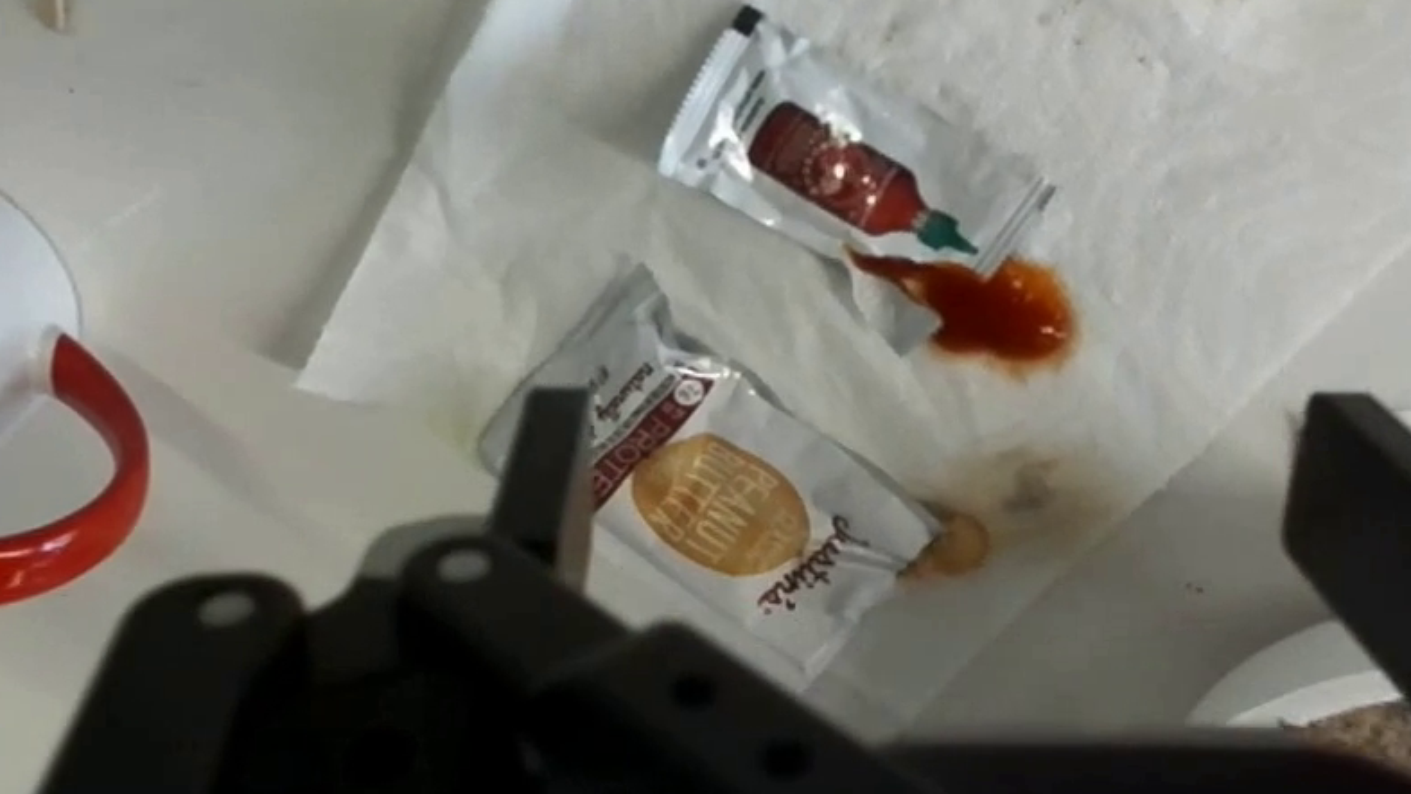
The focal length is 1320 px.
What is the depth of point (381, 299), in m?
0.306
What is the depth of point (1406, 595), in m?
0.135
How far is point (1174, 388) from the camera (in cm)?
28.2
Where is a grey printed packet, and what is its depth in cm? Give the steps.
Pixel: (740, 496)
Edges: (552, 354), (859, 620)
Span in the image = sqrt((859 - 552)^2 + (620 - 354)^2) = 406 px
Physical span: about 9.9 cm
Distance = focal length * physical span / span in the image = 1320 * 9.9 / 406 = 32.2 cm
